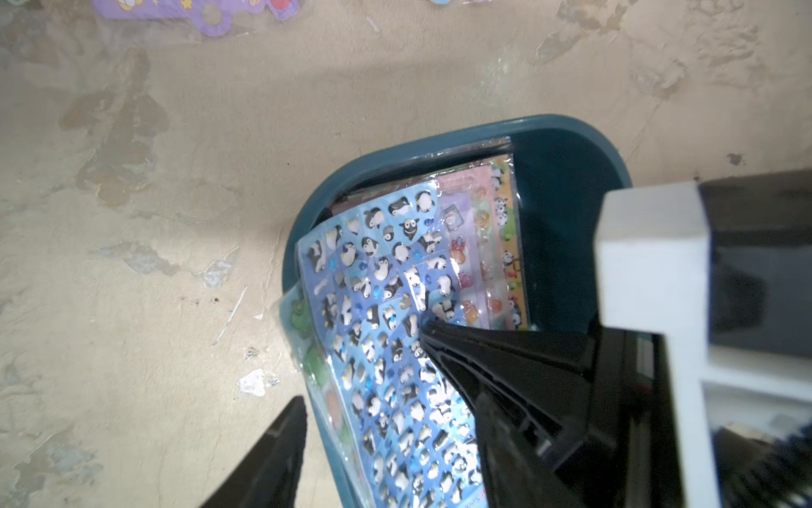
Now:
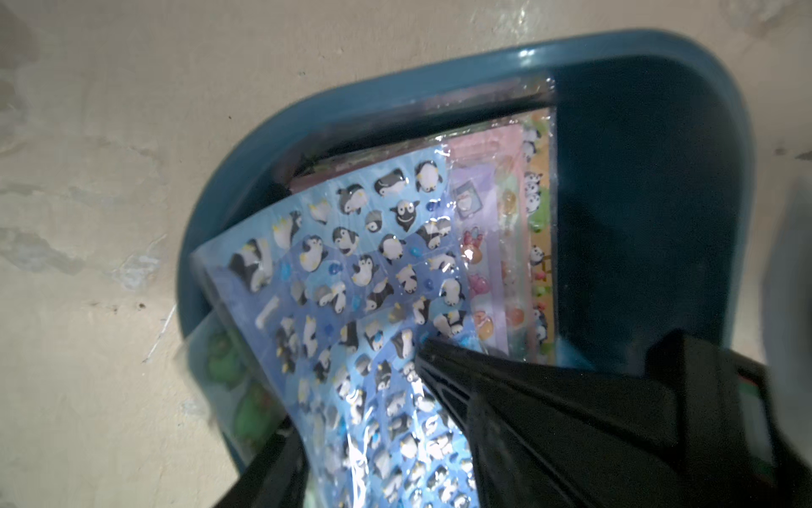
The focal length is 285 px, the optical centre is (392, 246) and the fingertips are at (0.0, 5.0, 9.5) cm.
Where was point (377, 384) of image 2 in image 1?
[393, 356]
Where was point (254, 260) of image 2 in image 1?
[318, 253]
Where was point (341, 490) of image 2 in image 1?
[366, 429]
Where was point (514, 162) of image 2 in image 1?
[486, 191]
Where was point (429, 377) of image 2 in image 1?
[431, 349]
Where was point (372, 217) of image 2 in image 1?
[387, 230]
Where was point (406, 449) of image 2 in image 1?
[415, 413]
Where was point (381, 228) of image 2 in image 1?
[393, 238]
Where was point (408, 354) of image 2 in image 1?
[415, 333]
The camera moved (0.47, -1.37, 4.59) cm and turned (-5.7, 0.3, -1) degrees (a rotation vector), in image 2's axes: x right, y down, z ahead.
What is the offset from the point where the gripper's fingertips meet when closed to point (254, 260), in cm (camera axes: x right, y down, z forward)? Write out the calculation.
Same point in image 1: (318, 253)
Lens distortion: small
Corrected for the turn = (318, 253) rotated by (5.7, -0.3, 1) degrees = (316, 223)
Shift in x = 316 − 254 = 62 px
Pixels from centre = 316 − 392 = -76 px
Depth = (focal length × move right − pixels from centre × move ahead) / shift = (285 × 0.47 − (-76) × 4.59) / 62 = (133.95 − (-348.84)) / 62 = 482.79 / 62 = 7.8 cm
Right of the camera = (x − centre x) × depth / focal length = (254 − 392) × 7.8 / 285 = -3.8 cm
Down from the camera = (y − centre y) × depth / focal length = (260 − 246) × 7.8 / 285 = 0.4 cm
From the fingertips = (right, down, depth) − fingertips = (-3.8, 0.4, 7.8) − (0.0, 5.0, 9.5) = (-3.8, -4.6, -1.7) cm
Between the fingers? no
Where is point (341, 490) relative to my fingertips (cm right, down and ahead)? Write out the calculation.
Same point in image 1: (366, 429)
Lens distortion: small
Corrected for the turn = (366, 429) rotated by (5.7, -0.3, 1) degrees = (363, 391)
Shift in y = 391 − 490 = -99 px
Pixels from centre = 391 − 246 = 145 px
Depth = (focal length × move down − pixels from centre × move ahead) / shift = (285 × (-1.37) − 145 × 4.59) / (-99) = (-390.45 − 665.55) / (-99) = -1056 / (-99) = 10.7 cm
Right of the camera ≈ -1.9 cm
Down from the camera ≈ 8.6 cm
From the fingertips = (right, down, depth) − fingertips = (-1.9, 8.6, 10.7) − (0.0, 5.0, 9.5) = (-1.9, 3.6, 1.2) cm
Between the fingers? no
